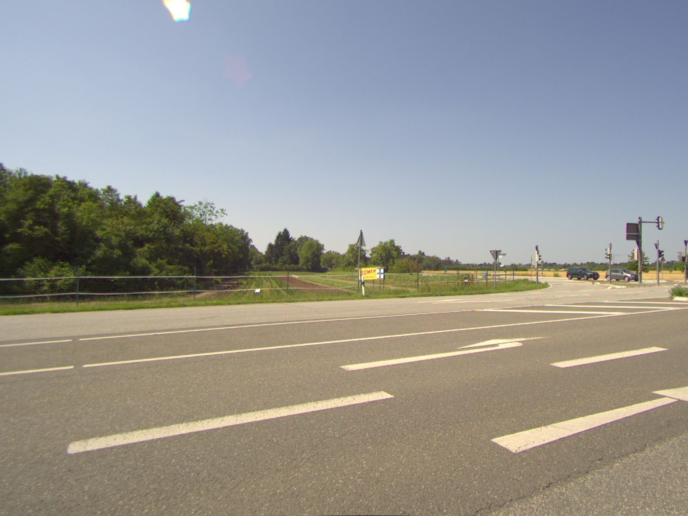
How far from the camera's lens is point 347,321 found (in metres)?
9.66

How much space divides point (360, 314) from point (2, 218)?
40.6 meters

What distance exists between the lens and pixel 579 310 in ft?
40.3

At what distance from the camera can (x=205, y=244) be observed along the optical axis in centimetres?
7333

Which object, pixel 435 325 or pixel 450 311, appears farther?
pixel 450 311

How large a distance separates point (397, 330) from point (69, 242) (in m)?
39.8

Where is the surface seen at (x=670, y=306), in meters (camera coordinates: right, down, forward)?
(10.83, 1.55, 13.40)

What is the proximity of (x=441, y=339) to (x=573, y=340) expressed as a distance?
8.48ft

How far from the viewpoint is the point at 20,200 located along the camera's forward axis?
38.7m

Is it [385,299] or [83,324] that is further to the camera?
[385,299]

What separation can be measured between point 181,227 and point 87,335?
2423 inches

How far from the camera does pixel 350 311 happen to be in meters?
11.4

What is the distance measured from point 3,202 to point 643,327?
48003 millimetres

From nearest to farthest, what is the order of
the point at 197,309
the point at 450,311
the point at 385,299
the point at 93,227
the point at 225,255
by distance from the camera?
the point at 450,311
the point at 197,309
the point at 385,299
the point at 93,227
the point at 225,255

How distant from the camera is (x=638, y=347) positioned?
282 inches

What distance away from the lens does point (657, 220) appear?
1740 inches

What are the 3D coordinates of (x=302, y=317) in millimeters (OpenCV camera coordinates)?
(-958, 1373, 10119)

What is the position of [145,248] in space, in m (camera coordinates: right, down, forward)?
(-20.36, -0.90, 45.14)

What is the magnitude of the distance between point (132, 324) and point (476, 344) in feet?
22.8

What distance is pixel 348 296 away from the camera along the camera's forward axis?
18965mm

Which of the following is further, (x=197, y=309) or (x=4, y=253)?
(x=4, y=253)

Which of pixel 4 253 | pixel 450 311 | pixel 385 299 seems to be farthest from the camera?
pixel 4 253

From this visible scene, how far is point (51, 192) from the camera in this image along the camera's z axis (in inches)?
1541
